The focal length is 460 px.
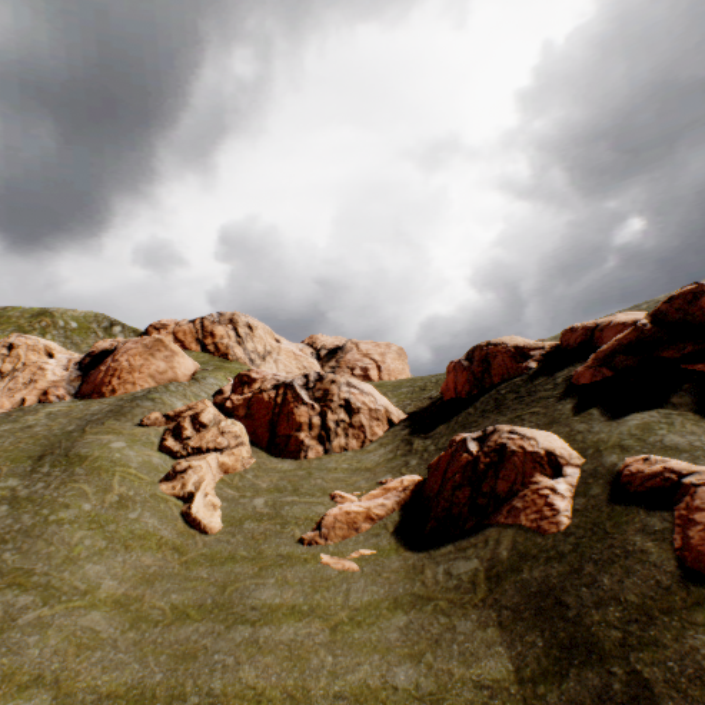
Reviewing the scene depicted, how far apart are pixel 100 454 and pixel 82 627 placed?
1073 cm

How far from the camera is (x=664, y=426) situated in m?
15.6

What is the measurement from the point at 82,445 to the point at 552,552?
21.9m

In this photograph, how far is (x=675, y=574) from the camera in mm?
10127

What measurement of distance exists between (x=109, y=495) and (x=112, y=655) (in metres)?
8.59

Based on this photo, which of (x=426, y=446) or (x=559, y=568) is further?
(x=426, y=446)

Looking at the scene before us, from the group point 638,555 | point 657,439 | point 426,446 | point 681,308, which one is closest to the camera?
point 638,555

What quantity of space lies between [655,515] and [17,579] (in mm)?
19084

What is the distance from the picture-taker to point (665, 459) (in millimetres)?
13408

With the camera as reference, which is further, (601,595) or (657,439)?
(657,439)

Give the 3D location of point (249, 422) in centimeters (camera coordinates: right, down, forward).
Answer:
(-711, 488, 3047)

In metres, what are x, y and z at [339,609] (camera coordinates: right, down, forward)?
(-0.42, 7.46, 12.97)

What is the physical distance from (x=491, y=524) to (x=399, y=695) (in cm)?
645

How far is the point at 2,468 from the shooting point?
20753 millimetres

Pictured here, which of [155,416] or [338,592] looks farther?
[155,416]

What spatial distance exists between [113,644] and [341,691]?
674 centimetres

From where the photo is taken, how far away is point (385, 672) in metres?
10.4

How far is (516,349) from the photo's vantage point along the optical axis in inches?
1128

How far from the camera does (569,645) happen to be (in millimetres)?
9647

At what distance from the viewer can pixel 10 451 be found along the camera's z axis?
22883 millimetres

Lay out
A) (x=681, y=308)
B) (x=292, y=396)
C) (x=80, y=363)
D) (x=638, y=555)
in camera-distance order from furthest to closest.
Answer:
(x=80, y=363) > (x=292, y=396) > (x=681, y=308) > (x=638, y=555)

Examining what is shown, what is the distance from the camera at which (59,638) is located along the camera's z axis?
12.0m

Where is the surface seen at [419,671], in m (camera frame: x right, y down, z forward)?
(1.47, 7.24, 10.29)
